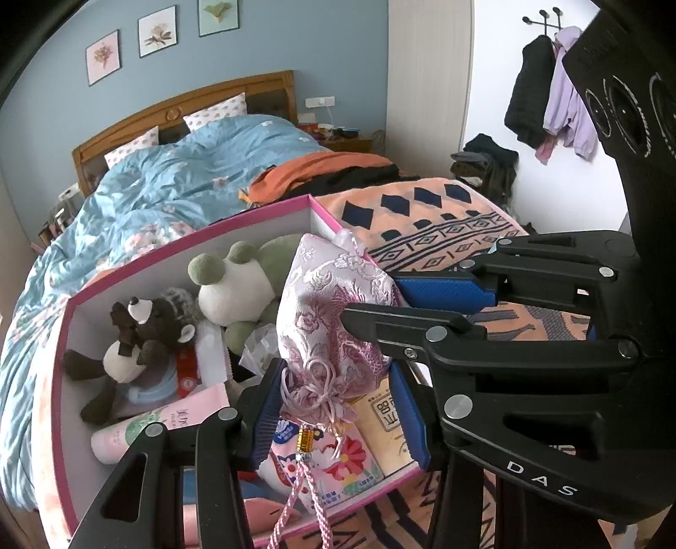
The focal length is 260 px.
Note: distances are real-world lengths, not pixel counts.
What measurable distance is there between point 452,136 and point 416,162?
461 mm

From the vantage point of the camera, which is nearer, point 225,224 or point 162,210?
point 225,224

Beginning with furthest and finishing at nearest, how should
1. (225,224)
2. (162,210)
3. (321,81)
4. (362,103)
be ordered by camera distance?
(362,103) → (321,81) → (162,210) → (225,224)

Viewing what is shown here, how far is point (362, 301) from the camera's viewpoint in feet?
0.370

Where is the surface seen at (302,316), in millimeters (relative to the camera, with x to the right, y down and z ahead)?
(-16, 8, 110)

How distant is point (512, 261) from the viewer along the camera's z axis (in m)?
0.089

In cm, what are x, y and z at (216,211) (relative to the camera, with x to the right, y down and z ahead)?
(-36.6, -25.8, 68.6)

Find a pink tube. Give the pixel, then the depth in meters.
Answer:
(198, 406), 0.160 meters

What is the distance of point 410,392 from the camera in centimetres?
8.4

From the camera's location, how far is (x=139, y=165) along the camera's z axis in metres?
1.069

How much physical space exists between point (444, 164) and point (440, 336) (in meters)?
1.977

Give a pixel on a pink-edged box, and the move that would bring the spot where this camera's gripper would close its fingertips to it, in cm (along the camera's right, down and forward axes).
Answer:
(190, 237), offset (-13.9, -9.2, 8.0)

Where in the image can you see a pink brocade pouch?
(334, 313)

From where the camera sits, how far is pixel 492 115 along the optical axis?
1071mm

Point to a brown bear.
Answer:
(135, 334)

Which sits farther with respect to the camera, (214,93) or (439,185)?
(214,93)

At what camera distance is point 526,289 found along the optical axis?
0.286ft

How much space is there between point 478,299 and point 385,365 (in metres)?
0.048

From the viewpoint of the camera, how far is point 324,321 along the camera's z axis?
0.113m

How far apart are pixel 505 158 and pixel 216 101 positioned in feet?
6.126

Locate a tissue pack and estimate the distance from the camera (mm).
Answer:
(334, 460), 132 mm

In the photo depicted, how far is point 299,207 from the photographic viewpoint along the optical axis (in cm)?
24.3
